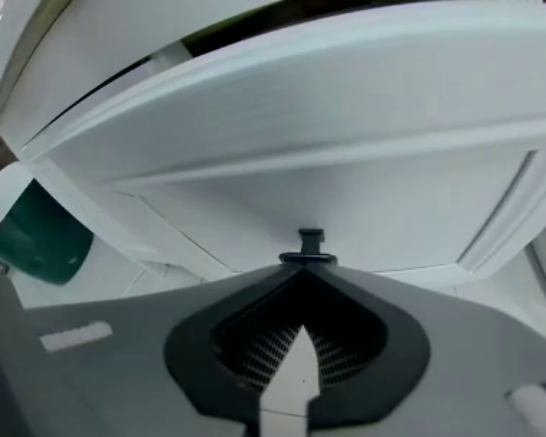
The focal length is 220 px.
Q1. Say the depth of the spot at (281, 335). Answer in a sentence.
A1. The picture puts the spot at (281, 335) at a depth of 10.4 centimeters.

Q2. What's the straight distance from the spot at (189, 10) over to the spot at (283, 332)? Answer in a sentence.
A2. distance from the spot at (189, 10) to the spot at (283, 332) is roughly 21.4 centimeters

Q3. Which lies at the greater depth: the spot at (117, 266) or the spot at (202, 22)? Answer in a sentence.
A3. As for the spot at (117, 266) and the spot at (202, 22), the farther away is the spot at (117, 266).

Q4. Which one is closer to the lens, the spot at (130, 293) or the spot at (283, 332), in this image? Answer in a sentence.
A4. Of the spot at (130, 293) and the spot at (283, 332), the one in front from the camera's view is the spot at (283, 332).

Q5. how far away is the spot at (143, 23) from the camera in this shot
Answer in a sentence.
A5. The spot at (143, 23) is at a depth of 12.2 centimeters.

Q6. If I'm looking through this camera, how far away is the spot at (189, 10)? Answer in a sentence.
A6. From where the picture was taken, the spot at (189, 10) is about 11.2 centimeters away.

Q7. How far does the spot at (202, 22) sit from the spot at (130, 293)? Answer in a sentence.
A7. The distance from the spot at (130, 293) to the spot at (202, 22) is 113.7 centimeters.

